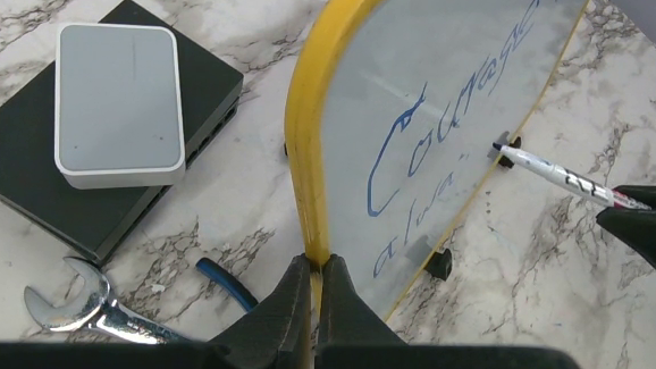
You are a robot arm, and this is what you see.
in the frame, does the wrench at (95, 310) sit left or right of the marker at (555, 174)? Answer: left
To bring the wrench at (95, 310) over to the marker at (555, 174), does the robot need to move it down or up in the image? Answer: up
